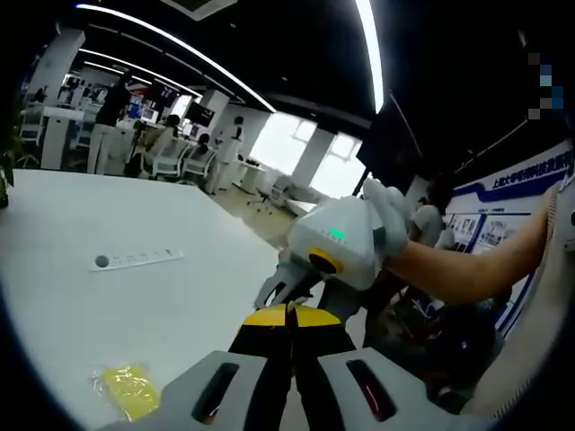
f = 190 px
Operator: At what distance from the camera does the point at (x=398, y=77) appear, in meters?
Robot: About 1.670m.
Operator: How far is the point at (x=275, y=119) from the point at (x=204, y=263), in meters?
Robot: About 5.731m.
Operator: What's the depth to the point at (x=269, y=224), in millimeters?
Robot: About 3623mm.
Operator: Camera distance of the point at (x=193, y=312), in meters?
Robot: About 0.338m.
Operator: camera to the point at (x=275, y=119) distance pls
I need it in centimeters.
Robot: About 532.8cm.
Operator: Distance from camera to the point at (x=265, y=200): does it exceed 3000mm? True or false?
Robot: True.
